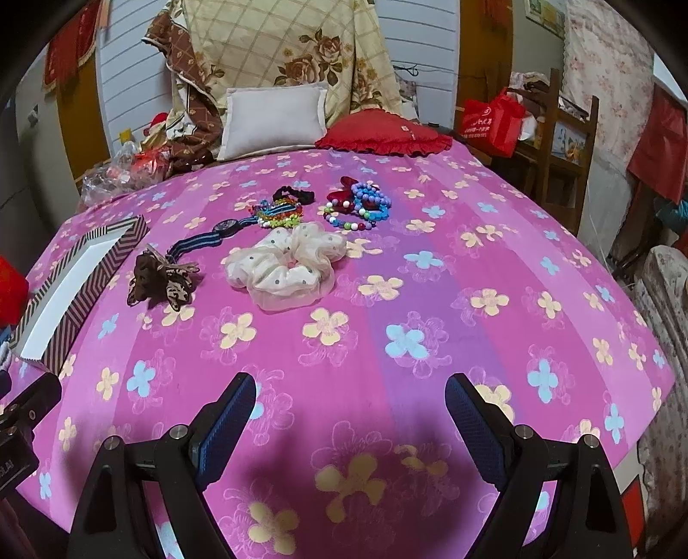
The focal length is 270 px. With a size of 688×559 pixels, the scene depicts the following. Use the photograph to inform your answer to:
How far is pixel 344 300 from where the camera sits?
0.846 ft

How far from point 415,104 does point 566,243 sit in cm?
104.2

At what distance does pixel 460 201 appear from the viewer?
42.3 cm

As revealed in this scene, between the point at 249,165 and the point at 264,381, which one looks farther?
the point at 249,165

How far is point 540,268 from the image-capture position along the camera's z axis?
29.5 centimetres

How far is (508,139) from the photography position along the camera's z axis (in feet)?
2.651

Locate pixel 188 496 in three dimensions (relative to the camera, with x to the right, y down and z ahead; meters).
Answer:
(-0.039, 0.047, 0.043)

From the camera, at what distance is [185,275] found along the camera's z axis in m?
0.259

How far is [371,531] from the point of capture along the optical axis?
4.72 inches

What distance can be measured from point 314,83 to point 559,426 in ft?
4.196

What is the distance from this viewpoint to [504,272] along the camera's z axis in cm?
28.6

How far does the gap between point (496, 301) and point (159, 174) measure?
3.560 ft

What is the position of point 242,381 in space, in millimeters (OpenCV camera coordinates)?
(-43, 32, 102)

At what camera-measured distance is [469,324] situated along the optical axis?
0.233 metres

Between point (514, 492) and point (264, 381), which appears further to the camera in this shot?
point (264, 381)

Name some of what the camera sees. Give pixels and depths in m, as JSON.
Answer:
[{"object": "pink flowered bedspread", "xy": [430, 301], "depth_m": 0.256}, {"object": "brown leopard-print bow scrunchie", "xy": [161, 282], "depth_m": 0.260}, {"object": "big scrunchie", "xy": [285, 265], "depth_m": 0.256}, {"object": "blue striped strap", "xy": [206, 239], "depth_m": 0.330}]

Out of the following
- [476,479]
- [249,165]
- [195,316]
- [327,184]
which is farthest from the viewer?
[249,165]

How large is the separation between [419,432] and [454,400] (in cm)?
8.2
